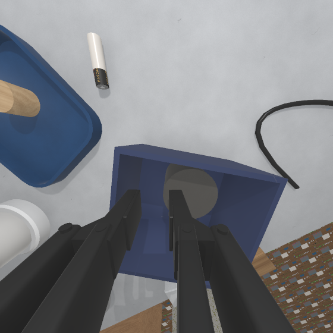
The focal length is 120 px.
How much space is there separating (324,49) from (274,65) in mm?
55

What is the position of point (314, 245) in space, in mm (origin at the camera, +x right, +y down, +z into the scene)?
(1233, 657, 973)

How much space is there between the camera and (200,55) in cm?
13.8

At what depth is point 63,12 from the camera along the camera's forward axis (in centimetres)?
13.4

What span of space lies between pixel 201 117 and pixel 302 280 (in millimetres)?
1855

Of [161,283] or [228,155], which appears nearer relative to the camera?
[228,155]

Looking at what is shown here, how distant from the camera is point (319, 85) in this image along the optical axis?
5.57 inches

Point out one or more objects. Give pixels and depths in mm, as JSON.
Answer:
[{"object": "cylinder", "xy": [192, 188], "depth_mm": 104}, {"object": "tray", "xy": [53, 122], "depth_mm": 158}, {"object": "battery", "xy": [97, 61], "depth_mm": 131}, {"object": "bin", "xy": [230, 208], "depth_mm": 135}]

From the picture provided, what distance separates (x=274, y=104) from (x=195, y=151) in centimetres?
11.4

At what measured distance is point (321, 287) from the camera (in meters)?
1.07

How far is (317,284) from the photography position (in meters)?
1.06

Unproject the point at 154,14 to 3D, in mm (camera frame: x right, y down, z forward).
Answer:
(-13, -171, 132)

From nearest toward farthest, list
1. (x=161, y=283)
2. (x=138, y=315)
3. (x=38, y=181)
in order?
(x=38, y=181)
(x=161, y=283)
(x=138, y=315)

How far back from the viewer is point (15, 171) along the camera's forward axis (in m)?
0.16

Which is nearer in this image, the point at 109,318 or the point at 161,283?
the point at 161,283

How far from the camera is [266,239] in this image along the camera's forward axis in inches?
7.50

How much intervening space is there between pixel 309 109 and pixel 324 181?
0.11 meters

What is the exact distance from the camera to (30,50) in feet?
0.43
